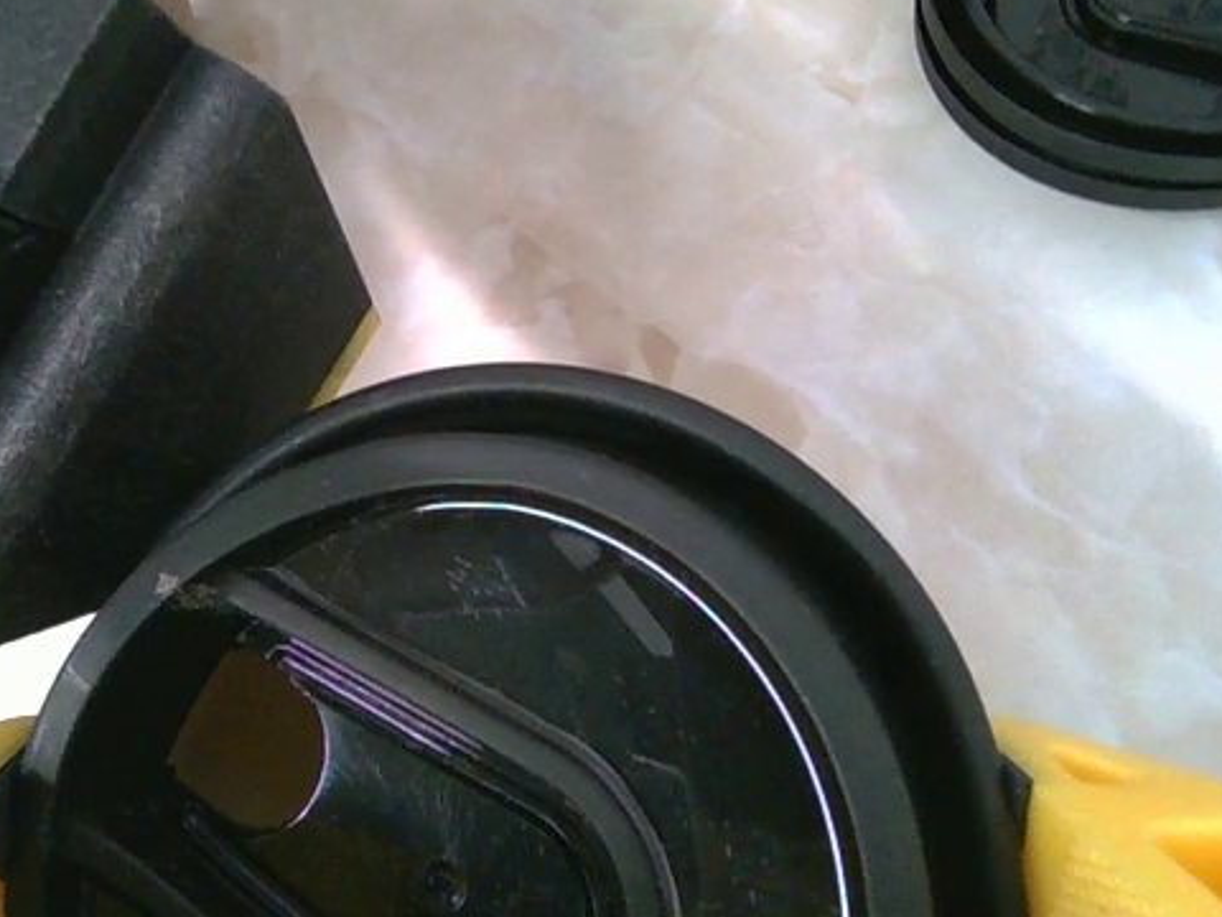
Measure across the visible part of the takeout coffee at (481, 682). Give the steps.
Physical size ≈ 7.5 cm
Edges: (54, 682), (971, 682)
Size in the image = 971 - 54 = 917 px
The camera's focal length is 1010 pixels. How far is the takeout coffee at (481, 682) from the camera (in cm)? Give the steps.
Distance = focal length × physical size / size in the image = 1010 × 7.5 / 917 = 8.3 cm
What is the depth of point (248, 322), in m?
0.10
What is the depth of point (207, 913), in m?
0.08
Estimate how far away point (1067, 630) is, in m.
0.18
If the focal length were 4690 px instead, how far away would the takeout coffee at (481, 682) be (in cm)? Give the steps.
Distance = focal length × physical size / size in the image = 4690 × 7.5 / 917 = 38.4 cm
